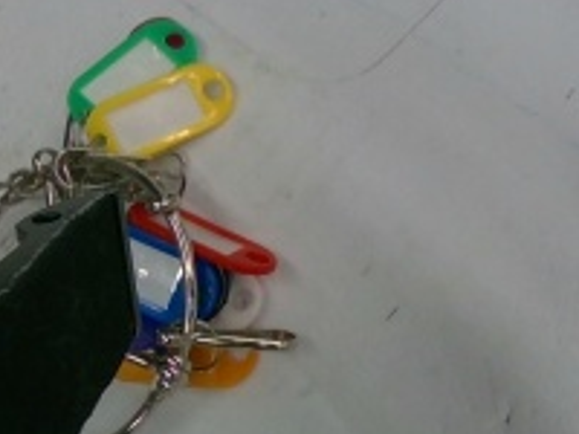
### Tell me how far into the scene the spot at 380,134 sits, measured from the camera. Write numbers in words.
twenty centimetres

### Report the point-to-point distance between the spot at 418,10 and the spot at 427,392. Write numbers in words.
twelve centimetres

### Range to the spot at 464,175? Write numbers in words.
nineteen centimetres

